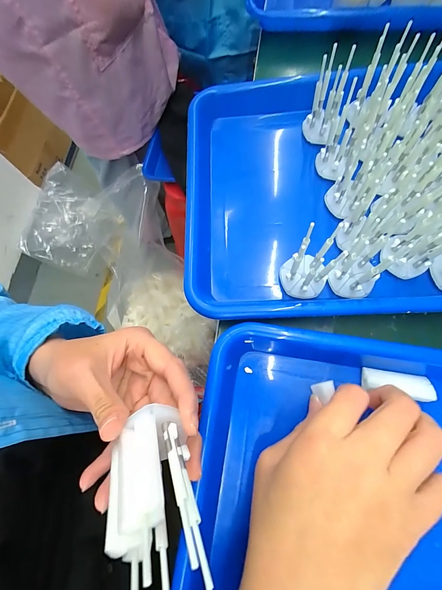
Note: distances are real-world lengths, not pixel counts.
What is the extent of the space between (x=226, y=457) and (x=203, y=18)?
84.9cm

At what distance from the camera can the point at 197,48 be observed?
2.194 feet

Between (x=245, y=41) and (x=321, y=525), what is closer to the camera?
(x=321, y=525)

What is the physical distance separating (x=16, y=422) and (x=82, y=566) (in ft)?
0.52

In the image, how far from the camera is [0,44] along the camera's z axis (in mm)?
394

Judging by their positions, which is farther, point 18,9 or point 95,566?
point 18,9

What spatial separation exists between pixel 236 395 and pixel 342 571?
0.12 metres

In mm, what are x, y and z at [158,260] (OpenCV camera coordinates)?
(-198, -110, 896)

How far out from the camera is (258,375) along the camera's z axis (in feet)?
0.76

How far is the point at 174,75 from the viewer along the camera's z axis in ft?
2.02

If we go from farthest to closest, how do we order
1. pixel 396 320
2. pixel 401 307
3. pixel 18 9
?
pixel 18 9 → pixel 396 320 → pixel 401 307

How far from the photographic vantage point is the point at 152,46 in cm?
50.7

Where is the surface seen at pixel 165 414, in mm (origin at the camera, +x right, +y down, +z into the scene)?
(-30, 65, 154)

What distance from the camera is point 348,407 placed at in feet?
0.54

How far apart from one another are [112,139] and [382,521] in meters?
0.70

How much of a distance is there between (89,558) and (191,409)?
0.670 feet

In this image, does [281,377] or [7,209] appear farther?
[7,209]

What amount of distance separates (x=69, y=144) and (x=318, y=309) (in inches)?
49.98

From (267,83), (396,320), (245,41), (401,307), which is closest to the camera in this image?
(401,307)

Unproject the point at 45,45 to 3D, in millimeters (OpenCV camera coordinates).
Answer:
(-255, -362, 409)

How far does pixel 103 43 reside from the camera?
16.86 inches

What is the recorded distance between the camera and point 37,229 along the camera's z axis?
998 mm

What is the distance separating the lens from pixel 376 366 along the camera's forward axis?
8.51 inches
